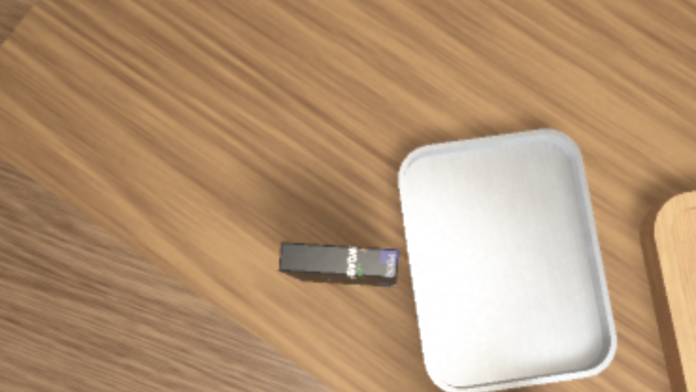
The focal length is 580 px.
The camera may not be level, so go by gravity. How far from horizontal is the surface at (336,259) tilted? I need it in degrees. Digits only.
0
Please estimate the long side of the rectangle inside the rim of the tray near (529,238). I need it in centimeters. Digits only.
12.4
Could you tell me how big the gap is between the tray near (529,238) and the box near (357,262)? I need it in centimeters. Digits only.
0.6
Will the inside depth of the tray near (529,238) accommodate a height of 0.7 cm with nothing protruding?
yes
